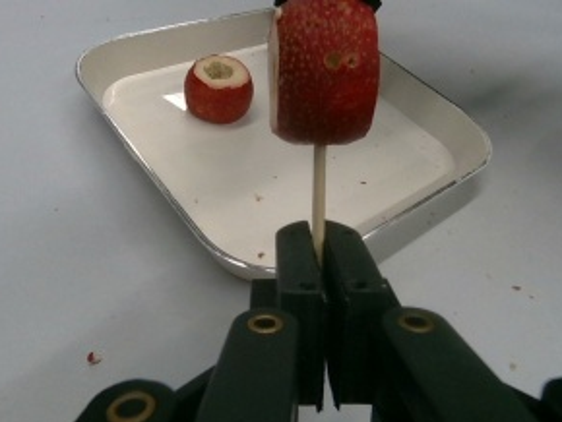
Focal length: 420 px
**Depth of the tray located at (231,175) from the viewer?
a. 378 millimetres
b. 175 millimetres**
b.

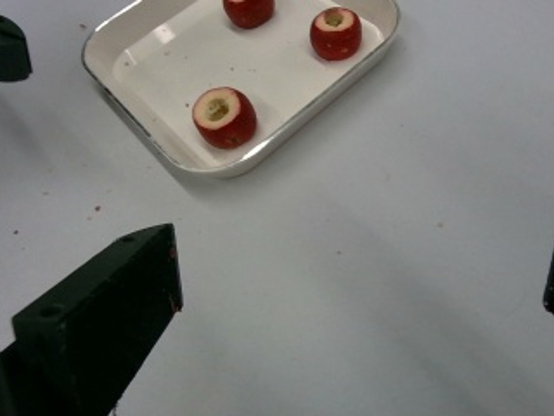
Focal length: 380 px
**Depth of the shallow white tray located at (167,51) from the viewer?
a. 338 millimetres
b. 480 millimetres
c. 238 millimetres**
c.

